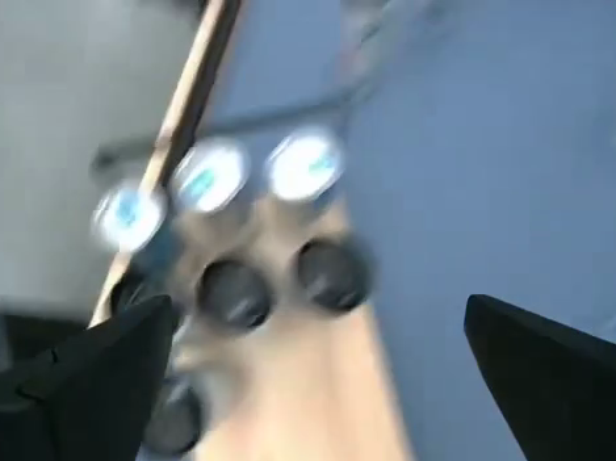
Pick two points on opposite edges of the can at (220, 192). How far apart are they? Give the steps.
True span ≈ 6.0 cm
Endpoints: (174, 196), (249, 190)
Span in pixels = √((249 − 174)² + (196 − 190)²) = 75 px
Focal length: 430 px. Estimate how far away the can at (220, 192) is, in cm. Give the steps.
Distance = focal length × true span ÷ span in pixels = 430 × 6.0 ÷ 75 = 34.4 cm
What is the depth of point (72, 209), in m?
1.375
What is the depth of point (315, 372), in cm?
41.9
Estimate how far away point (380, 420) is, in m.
0.403
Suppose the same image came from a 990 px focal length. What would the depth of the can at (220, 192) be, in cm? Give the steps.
Distance = focal length × true span ÷ span in pixels = 990 × 6.0 ÷ 75 = 79.2 cm
